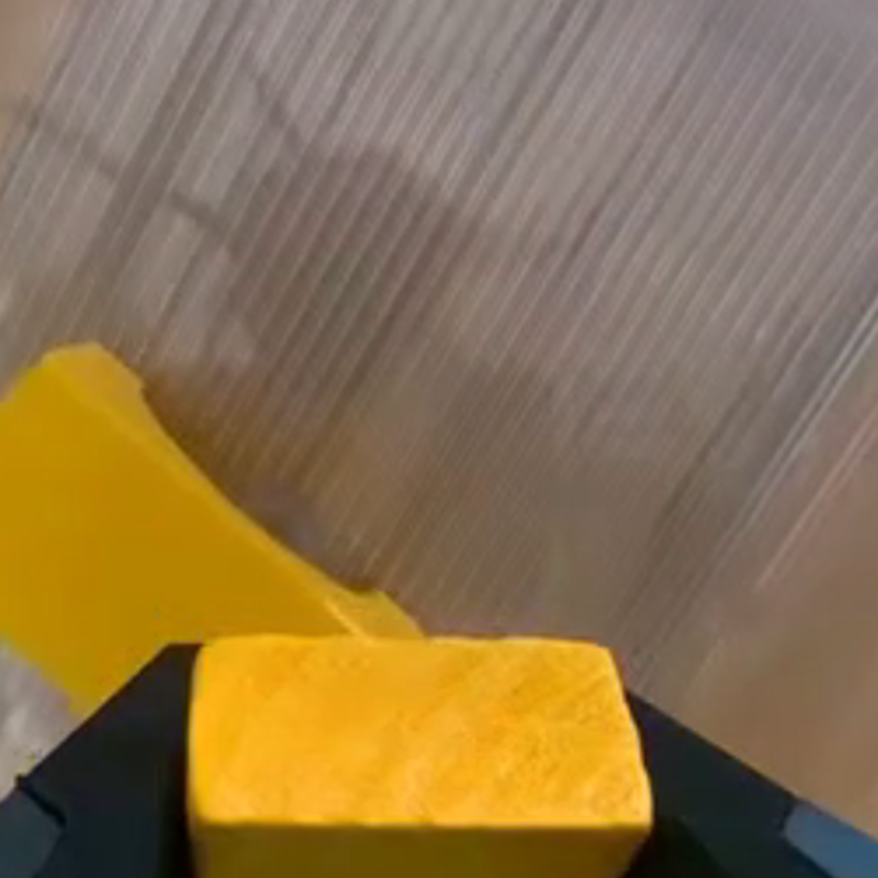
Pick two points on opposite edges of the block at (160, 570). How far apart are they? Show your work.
True size ≈ 2.8 cm
Opposite edges: (60, 684), (224, 498)
Apparent size = sqrt((224 - 60)^2 + (684 - 498)^2) = 248 px
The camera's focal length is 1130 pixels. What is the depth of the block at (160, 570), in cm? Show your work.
Depth = focal length * true size / apparent size = 1130 * 2.8 / 248 = 12.8 cm
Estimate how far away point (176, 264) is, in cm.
14.1
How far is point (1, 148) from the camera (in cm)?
13.7
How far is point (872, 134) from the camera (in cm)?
13.9
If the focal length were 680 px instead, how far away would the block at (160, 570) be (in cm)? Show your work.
Depth = focal length * true size / apparent size = 680 * 2.8 / 248 = 7.7 cm
